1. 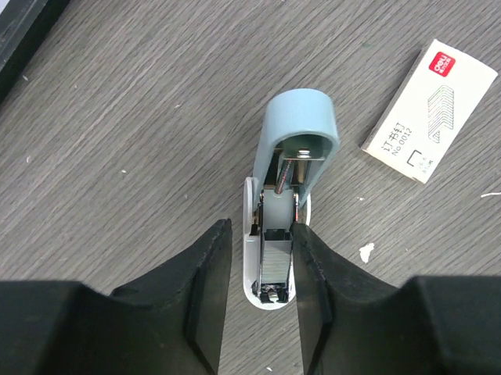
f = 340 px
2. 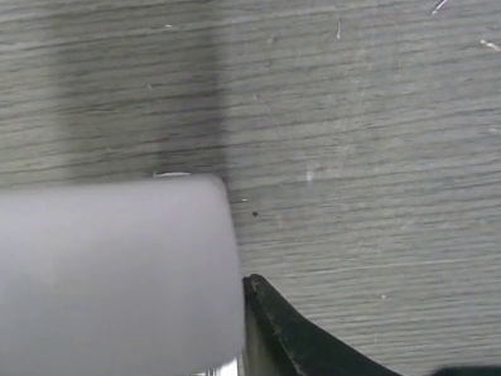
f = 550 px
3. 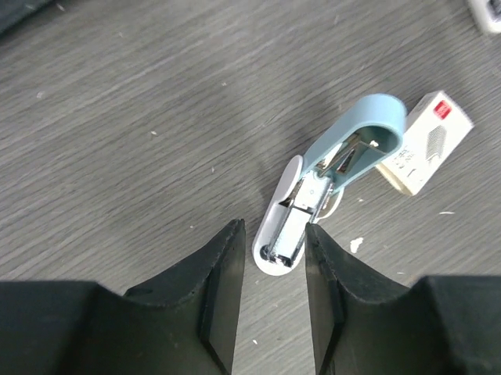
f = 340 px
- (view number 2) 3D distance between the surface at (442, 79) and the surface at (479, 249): 2.2 inches
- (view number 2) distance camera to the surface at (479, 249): 6.8 inches
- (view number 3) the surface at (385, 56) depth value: 7.5 inches
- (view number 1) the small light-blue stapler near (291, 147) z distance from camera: 4.1 inches
